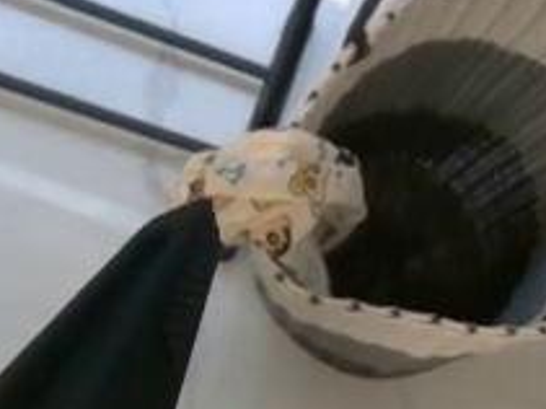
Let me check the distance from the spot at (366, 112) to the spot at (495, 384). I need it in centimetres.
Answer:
approx 43.1 cm
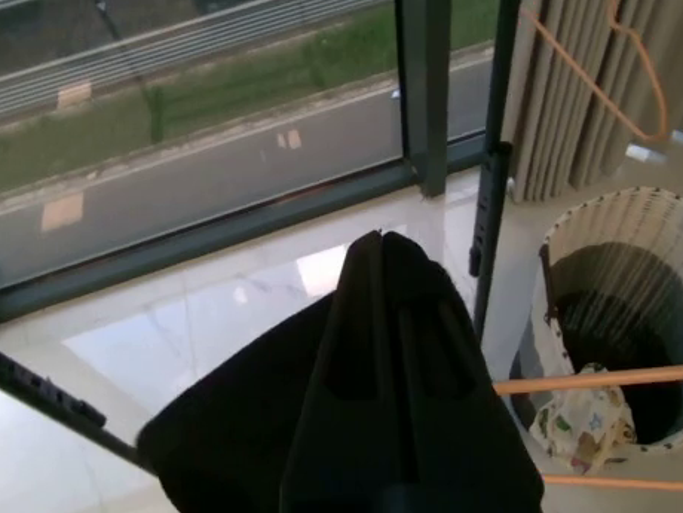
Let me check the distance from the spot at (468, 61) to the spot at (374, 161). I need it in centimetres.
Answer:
approx 40.4 cm
